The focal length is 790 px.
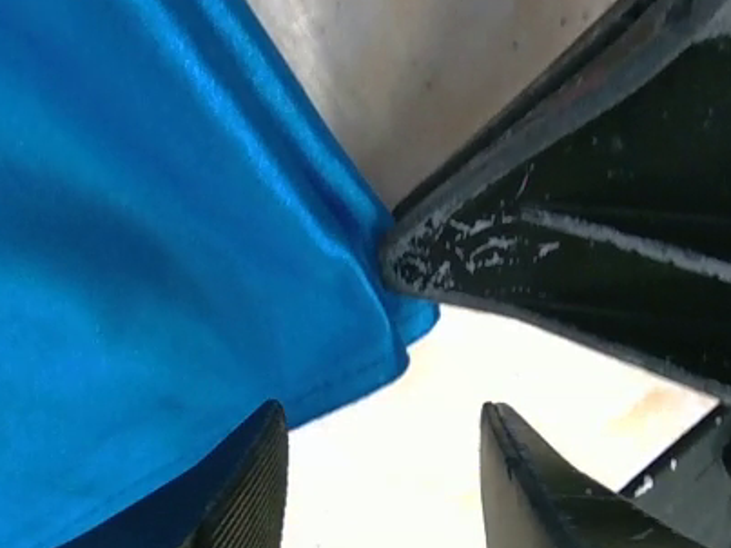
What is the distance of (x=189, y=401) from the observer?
0.162 metres

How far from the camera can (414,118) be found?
16.1cm

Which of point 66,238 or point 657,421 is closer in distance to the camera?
point 66,238

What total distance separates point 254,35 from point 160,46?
0.016 meters

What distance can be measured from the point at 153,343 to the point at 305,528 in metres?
0.069

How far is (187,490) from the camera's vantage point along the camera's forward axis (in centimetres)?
9.9

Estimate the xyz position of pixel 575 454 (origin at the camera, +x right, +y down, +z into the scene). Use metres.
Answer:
(0.062, 0.053, 0.226)

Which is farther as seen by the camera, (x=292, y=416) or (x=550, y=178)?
(x=292, y=416)

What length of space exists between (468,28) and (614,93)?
5.7cm

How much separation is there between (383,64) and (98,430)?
3.61 inches

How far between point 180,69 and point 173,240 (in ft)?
0.103

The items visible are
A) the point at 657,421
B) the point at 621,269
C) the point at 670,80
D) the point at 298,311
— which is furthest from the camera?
the point at 657,421

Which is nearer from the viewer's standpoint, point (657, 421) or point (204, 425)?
point (204, 425)

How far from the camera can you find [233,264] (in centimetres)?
15.3

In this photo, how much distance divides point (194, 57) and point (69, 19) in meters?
0.020

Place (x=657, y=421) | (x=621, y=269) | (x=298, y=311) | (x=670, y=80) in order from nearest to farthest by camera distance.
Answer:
(x=670, y=80)
(x=621, y=269)
(x=298, y=311)
(x=657, y=421)

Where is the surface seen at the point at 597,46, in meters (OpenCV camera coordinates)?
(0.038, -0.037, 0.128)

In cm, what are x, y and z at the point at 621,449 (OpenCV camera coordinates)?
(7.8, 5.3, 23.3)

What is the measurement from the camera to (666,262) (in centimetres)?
12.8

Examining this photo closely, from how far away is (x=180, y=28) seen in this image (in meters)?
0.131

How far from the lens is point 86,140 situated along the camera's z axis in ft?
0.441

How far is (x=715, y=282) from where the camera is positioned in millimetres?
126

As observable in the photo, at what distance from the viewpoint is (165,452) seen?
165 mm
